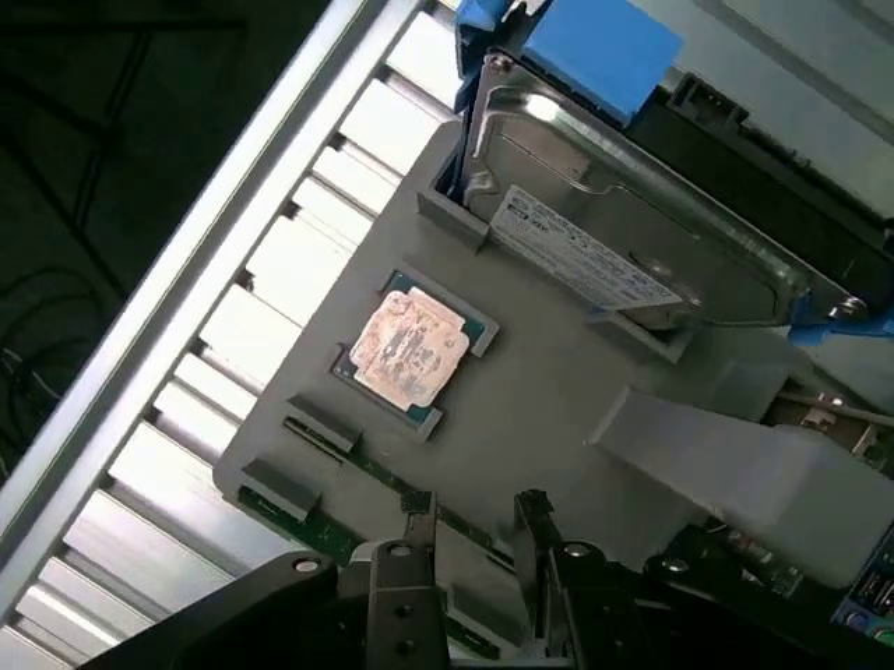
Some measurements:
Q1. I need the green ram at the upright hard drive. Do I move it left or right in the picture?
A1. right

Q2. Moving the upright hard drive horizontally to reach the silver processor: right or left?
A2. left

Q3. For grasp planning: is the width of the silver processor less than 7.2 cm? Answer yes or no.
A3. yes

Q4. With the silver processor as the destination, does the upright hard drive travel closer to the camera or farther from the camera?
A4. farther

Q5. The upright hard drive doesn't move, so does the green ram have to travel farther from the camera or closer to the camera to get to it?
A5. closer

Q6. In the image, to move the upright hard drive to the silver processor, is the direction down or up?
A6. down

